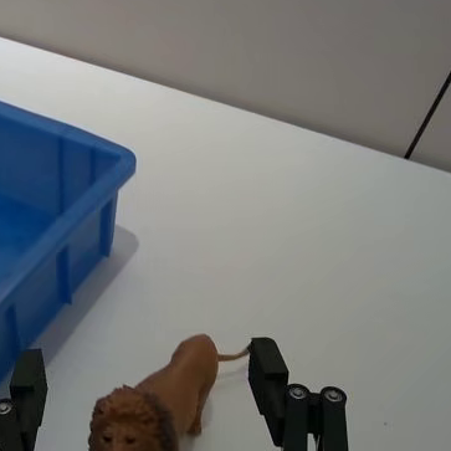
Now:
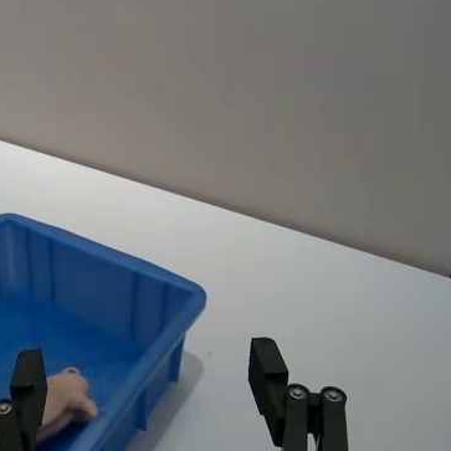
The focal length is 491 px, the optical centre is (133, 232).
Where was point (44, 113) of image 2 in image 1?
out of view
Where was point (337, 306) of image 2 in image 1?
[284, 184]
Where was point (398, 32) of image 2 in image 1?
out of view
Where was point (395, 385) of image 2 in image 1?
[336, 259]
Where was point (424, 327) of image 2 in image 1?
[371, 203]
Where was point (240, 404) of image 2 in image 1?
[174, 278]
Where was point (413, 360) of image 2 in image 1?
[356, 235]
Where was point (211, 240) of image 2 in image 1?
[157, 119]
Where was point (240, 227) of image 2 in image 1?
[189, 107]
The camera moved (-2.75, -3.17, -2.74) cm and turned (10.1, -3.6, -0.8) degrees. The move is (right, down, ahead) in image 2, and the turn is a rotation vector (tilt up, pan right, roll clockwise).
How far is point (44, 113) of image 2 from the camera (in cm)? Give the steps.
In image 1: out of view, so can't triangulate
Depth ≈ 63.5 cm
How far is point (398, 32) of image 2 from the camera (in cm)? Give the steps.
In image 1: out of view, so can't triangulate
Depth ≈ 40.8 cm
